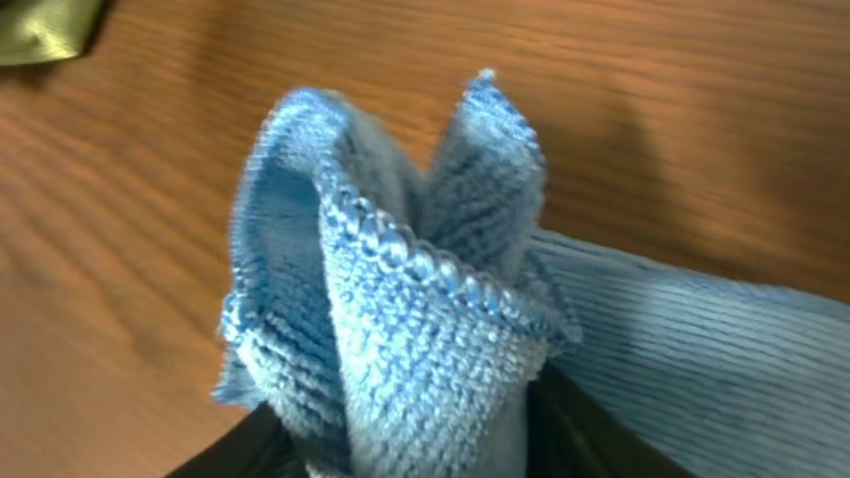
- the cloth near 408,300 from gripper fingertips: 38 millimetres
